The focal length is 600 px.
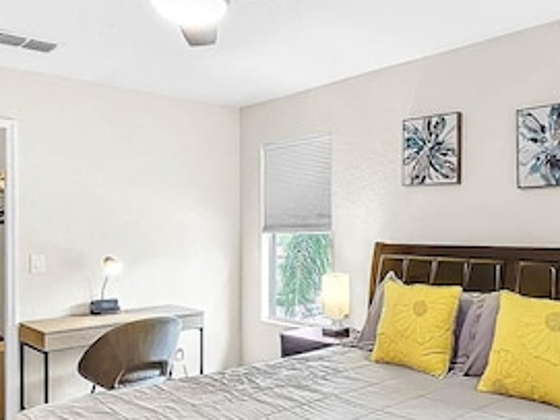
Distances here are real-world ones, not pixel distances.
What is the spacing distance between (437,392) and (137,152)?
3.37 metres

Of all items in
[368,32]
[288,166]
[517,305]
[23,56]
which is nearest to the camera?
[517,305]

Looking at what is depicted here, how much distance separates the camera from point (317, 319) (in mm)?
4929

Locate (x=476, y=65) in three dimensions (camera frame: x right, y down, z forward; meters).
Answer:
(1.23, -0.89, 3.59)

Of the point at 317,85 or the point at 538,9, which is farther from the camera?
the point at 317,85

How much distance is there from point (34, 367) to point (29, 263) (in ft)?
2.46

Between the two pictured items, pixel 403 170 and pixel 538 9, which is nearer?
pixel 538 9

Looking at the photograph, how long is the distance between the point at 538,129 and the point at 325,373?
1.78m

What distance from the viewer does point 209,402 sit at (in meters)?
2.54

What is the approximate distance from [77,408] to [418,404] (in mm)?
1365

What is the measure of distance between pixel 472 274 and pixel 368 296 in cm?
101

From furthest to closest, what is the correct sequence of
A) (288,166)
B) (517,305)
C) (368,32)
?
1. (288,166)
2. (368,32)
3. (517,305)

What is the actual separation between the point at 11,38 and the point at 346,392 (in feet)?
9.46

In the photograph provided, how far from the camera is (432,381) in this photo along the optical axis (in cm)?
272

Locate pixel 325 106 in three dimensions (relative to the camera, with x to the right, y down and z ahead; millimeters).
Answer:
(389, -796, 4699)

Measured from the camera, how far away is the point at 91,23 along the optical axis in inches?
140

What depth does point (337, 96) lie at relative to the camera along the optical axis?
459 centimetres

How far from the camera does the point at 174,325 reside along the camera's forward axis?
155 inches

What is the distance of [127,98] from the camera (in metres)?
5.05

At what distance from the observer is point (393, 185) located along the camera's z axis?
162 inches

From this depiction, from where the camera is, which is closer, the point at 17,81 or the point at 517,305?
the point at 517,305

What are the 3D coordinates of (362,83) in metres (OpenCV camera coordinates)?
(0.63, -0.91, 4.37)

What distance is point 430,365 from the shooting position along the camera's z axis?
112 inches
